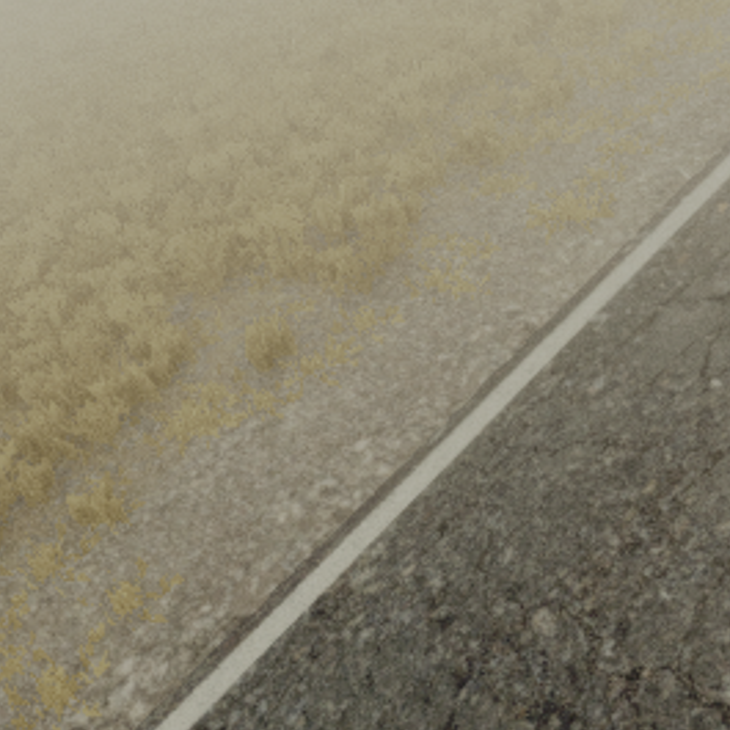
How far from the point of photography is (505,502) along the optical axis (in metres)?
5.64

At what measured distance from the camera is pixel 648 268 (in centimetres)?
718

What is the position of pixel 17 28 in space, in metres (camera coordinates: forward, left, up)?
(18.52, 7.90, 7.68)

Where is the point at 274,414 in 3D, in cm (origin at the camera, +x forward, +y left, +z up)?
(692, 75, -37)

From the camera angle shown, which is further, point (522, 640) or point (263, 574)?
point (263, 574)

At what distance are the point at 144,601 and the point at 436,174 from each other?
5426 millimetres

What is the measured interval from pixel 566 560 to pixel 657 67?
22.6ft

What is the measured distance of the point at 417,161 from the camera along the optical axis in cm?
910

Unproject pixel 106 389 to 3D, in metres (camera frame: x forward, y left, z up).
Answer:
(7.25, 2.22, -0.20)

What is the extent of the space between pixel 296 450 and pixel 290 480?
301 millimetres

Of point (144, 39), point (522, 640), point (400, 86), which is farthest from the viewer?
point (144, 39)

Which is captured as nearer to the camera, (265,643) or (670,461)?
(265,643)

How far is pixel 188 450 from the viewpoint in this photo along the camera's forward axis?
6828 mm

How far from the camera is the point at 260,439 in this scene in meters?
6.77

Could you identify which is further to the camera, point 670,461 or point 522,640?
point 670,461

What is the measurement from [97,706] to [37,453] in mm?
2578

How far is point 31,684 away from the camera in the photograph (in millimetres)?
5418

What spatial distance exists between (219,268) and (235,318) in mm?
600

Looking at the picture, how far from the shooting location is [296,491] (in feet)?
20.6

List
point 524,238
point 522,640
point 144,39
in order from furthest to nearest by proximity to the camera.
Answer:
point 144,39
point 524,238
point 522,640

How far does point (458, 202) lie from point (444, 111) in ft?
6.96

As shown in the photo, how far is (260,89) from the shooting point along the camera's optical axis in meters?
12.2

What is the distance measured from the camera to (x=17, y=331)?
345 inches
